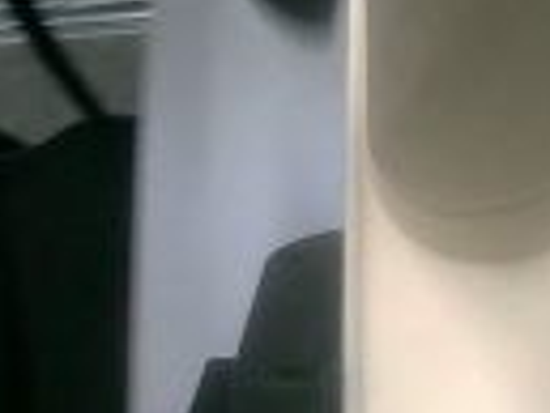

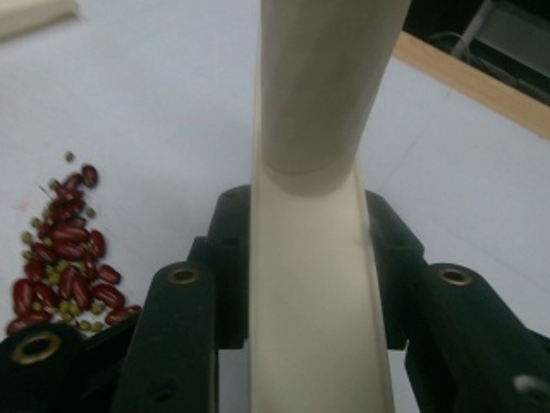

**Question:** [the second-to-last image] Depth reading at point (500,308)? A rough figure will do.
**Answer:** Approximately 9 cm.

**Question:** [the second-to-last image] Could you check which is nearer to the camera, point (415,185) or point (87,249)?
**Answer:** Point (415,185).

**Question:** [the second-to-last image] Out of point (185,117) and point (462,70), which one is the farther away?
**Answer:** Point (185,117).

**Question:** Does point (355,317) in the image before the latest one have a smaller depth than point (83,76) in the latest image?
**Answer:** Yes.

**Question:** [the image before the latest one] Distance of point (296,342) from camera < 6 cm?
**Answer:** No.

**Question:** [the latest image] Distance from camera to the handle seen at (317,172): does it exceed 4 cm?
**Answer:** Yes.

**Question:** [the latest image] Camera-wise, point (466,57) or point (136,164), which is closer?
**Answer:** Point (136,164).

